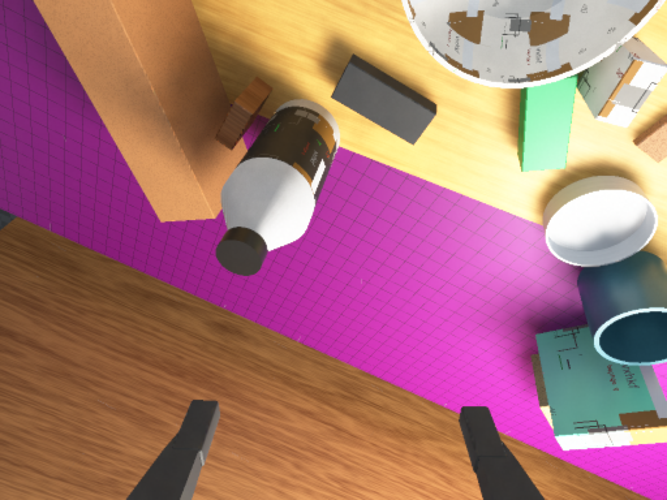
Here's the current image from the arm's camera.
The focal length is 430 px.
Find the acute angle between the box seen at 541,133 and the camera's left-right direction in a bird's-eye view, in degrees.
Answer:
77 deg
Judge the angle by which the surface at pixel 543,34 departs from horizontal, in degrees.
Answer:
45 deg
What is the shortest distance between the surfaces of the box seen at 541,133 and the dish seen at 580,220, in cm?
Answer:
3.5 cm
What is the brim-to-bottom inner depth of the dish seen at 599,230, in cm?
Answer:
1.9 cm
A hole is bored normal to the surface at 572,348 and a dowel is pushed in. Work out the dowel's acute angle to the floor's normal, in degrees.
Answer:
90 deg
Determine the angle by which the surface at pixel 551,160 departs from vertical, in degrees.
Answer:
90 deg
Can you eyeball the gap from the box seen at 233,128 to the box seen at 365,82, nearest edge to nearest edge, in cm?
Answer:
5.4 cm
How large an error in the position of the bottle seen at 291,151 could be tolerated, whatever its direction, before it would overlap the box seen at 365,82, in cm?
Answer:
2.0 cm
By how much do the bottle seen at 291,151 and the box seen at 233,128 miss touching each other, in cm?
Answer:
1.1 cm
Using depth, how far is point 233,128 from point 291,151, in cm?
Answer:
6.4 cm
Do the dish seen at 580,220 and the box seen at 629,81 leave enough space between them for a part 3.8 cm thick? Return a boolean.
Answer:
true
